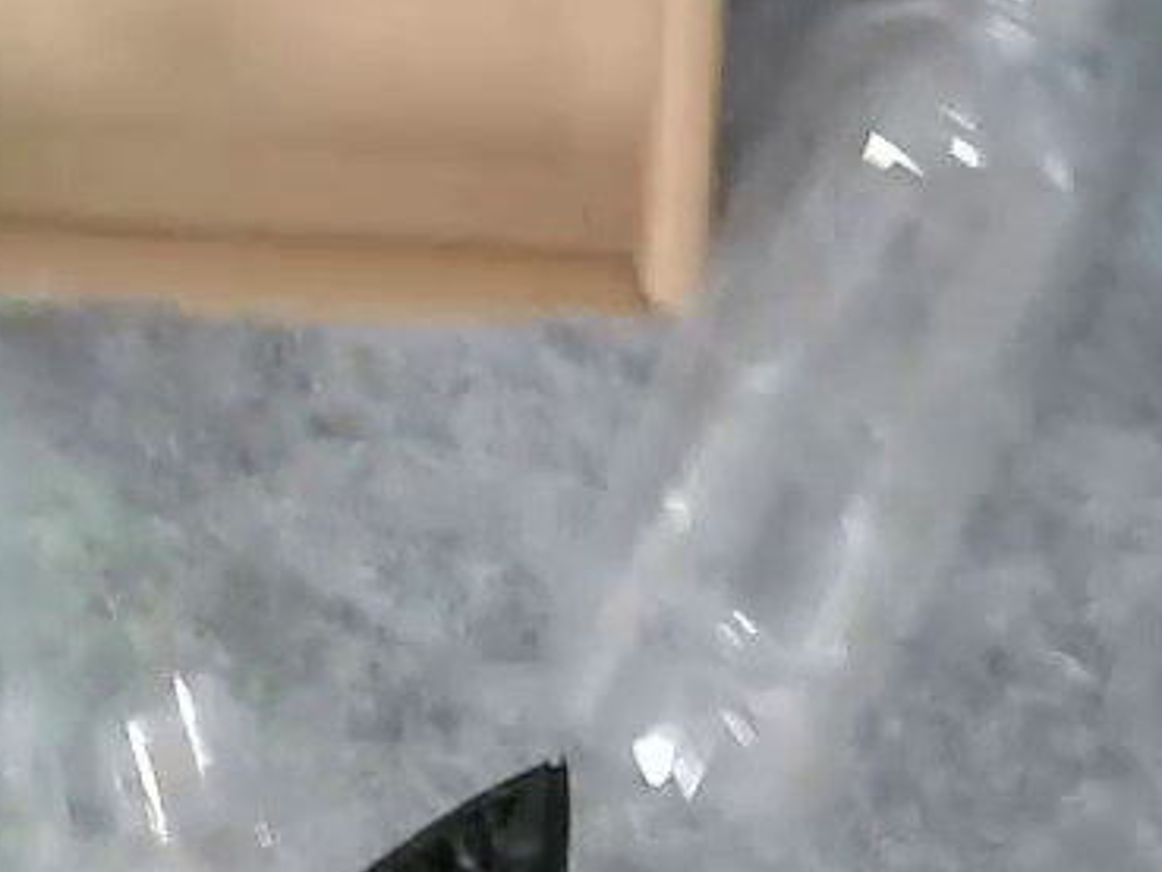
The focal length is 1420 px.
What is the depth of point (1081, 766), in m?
0.22
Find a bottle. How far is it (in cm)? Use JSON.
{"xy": [842, 404], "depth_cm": 20.2}
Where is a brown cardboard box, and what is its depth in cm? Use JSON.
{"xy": [203, 73], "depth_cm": 19.9}
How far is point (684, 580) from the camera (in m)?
0.21
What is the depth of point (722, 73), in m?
0.19
